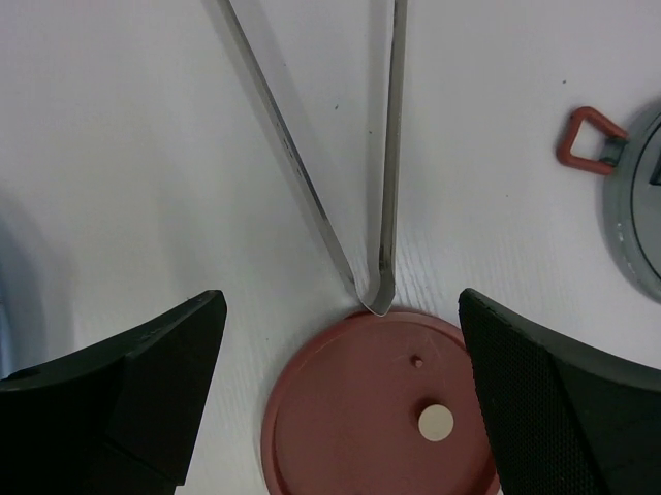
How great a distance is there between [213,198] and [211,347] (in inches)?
4.27

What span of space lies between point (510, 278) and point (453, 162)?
81mm

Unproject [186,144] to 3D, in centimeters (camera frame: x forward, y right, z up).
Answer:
(21.9, -8.2, 5.7)

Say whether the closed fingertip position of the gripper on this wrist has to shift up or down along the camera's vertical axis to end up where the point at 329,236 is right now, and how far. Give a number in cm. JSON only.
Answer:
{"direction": "up", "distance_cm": 2.6}

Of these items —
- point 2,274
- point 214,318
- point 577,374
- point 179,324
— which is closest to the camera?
point 577,374

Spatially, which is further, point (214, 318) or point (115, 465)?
point (214, 318)

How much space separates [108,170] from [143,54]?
0.066m

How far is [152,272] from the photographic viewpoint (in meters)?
0.217

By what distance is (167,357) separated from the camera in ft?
0.339

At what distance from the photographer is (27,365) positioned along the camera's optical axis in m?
0.208

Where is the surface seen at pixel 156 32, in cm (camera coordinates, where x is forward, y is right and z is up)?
(21.6, -9.7, 11.7)

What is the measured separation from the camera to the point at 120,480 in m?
0.083

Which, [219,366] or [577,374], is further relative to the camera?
[219,366]

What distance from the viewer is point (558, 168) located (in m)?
0.255

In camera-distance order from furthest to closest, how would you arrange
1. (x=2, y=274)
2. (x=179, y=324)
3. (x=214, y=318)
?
(x=2, y=274) > (x=214, y=318) > (x=179, y=324)

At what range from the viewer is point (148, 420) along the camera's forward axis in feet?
0.306

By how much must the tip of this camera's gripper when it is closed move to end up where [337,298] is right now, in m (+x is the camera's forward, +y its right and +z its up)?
(0.085, 0.000, -0.010)

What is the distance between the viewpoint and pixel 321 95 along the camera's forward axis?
0.757 feet

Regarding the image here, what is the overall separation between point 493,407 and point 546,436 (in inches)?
1.25

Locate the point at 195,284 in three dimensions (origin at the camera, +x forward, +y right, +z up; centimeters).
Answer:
(22.1, -7.7, -2.0)

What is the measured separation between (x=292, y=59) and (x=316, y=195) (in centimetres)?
7.8

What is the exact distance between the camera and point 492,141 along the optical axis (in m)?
0.248

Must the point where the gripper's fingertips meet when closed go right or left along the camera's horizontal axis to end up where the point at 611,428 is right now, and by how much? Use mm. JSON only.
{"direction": "right", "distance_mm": 44}

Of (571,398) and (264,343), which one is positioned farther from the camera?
(264,343)

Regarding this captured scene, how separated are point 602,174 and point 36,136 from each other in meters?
0.330

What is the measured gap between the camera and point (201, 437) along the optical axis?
223mm

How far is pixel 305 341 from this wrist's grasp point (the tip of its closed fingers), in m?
0.091
